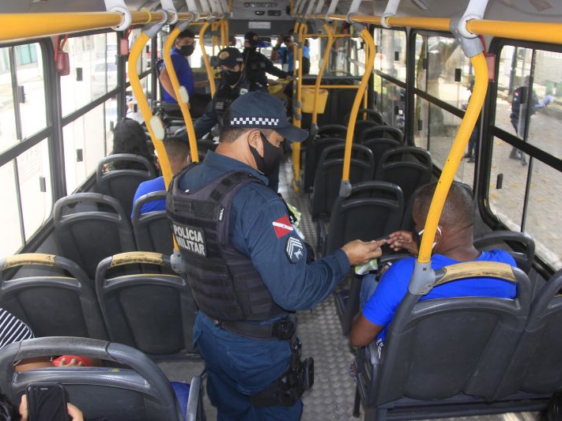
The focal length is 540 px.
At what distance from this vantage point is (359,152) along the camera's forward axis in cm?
545

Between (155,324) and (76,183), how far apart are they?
9.41ft

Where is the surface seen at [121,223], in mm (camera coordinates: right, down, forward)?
(-1003, 79, 3383)

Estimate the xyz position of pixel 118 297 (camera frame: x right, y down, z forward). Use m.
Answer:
(-0.78, 0.41, 2.57)

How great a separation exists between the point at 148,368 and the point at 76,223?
2.14 metres

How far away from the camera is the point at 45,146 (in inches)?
168

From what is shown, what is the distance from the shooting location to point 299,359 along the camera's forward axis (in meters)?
2.40

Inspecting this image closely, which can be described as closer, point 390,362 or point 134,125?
point 390,362

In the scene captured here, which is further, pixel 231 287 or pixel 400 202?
pixel 400 202

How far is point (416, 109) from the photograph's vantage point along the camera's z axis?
265 inches

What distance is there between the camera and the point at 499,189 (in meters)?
4.53

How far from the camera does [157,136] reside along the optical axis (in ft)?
8.52

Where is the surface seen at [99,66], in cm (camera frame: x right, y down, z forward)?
(-194, -153, 574)

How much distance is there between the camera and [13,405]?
54.6 inches

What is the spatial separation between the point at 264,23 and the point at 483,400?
8205mm

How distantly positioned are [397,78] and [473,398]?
18.7 feet

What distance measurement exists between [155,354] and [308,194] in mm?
4015

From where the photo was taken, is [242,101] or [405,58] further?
[405,58]

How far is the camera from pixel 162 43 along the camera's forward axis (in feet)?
29.7

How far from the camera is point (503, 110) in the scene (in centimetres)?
434

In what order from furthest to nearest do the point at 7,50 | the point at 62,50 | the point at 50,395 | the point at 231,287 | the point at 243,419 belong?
the point at 62,50 > the point at 7,50 > the point at 243,419 > the point at 231,287 > the point at 50,395

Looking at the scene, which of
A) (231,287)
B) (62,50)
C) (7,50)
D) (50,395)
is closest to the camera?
(50,395)

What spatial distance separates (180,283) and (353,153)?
3337 mm
